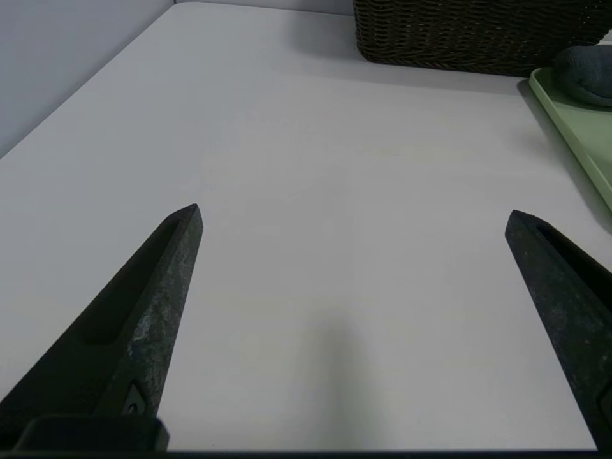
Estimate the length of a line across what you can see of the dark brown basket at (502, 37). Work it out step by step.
Actual size ≈ 23.9 cm
Edges: (357, 38), (601, 38)
Size in the image = 601 - 357 = 244 px
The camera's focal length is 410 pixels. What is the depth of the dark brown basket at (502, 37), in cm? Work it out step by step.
Distance from the camera = focal length × actual size / size in the image = 410 × 23.9 / 244 = 40.2 cm
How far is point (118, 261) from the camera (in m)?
0.225
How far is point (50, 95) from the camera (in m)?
0.332
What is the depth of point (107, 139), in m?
0.309
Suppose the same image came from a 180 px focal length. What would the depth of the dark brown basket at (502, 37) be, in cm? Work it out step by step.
Distance from the camera = focal length × actual size / size in the image = 180 × 23.9 / 244 = 17.6 cm
